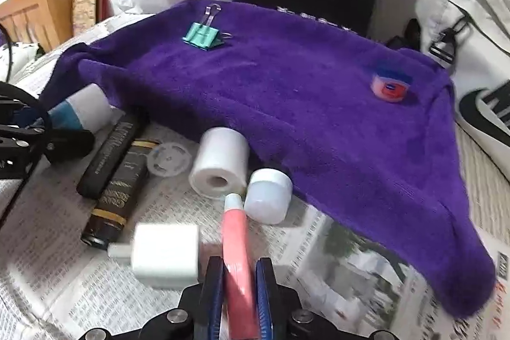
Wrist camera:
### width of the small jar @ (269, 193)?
Around 2.2 centimeters

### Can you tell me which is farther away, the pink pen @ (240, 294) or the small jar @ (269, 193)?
The small jar

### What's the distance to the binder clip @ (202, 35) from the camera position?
Around 25.0 centimeters

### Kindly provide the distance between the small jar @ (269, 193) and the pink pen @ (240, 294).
Around 5.3 centimeters

